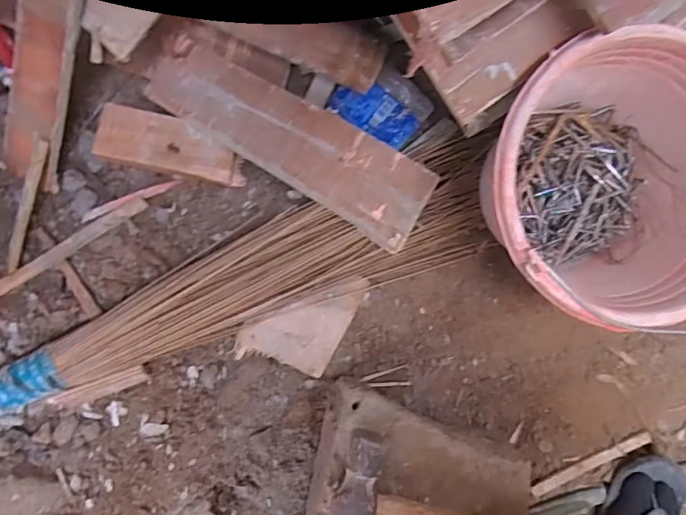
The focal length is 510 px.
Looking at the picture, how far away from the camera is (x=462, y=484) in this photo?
0.51 m

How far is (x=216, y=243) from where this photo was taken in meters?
0.57

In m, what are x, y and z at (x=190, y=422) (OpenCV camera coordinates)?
(-0.171, 0.185, 0.577)

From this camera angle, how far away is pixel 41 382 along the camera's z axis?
0.52 m

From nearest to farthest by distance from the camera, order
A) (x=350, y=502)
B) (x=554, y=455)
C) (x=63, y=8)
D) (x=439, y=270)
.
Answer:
1. (x=63, y=8)
2. (x=350, y=502)
3. (x=439, y=270)
4. (x=554, y=455)

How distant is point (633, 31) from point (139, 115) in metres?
0.46

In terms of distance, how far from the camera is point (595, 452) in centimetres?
65.2

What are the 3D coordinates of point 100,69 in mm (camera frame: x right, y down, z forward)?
(-264, -205, 562)

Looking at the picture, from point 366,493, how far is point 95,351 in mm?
300

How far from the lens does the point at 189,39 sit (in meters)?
0.53

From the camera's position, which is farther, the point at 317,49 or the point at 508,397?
the point at 508,397

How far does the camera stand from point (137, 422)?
571mm

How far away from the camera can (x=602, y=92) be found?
531 mm

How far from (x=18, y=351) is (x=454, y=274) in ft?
1.62

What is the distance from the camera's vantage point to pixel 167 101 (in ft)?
1.75

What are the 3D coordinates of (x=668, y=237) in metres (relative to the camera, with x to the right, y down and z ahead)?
(0.316, -0.020, 0.499)

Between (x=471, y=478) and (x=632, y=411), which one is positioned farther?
(x=632, y=411)

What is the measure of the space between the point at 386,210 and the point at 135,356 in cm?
29.7

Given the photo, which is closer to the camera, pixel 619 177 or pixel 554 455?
pixel 619 177

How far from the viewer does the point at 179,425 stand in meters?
0.58

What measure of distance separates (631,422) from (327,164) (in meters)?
0.50

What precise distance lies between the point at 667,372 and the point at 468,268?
11.73 inches

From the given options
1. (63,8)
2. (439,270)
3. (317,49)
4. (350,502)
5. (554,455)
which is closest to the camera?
(63,8)
